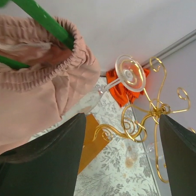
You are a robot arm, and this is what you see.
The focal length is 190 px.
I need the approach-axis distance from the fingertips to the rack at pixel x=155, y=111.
13.1 cm
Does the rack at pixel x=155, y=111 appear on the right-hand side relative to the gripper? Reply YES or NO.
YES
